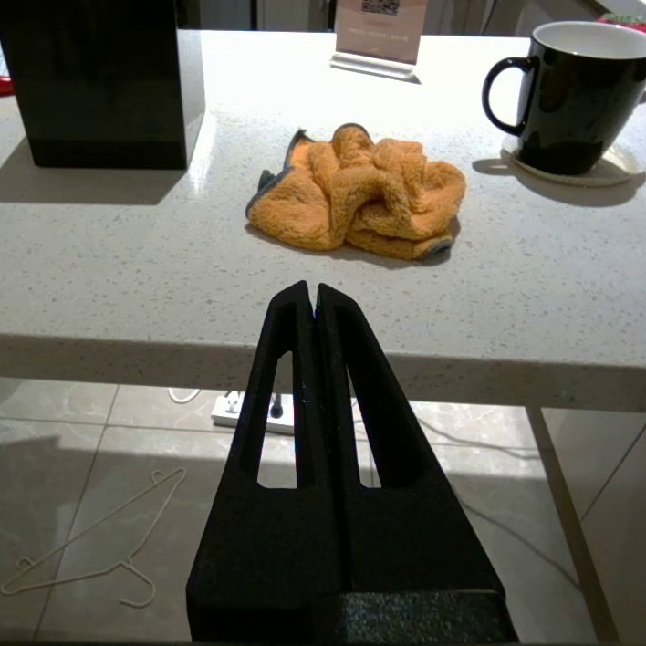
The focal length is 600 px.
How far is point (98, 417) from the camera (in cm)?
142.0
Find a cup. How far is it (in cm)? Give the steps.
Location: (576, 87)
Edges: (513, 56), (626, 123)
Span in pixels = sqrt((626 - 513)**2 + (123 - 56)**2) = 131 px
Real span ~ 10.3 cm
Depth = focal length * real span / span in pixels = 600 * 10.3 / 131 = 47.2 cm
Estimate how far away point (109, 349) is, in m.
0.355
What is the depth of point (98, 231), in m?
0.437
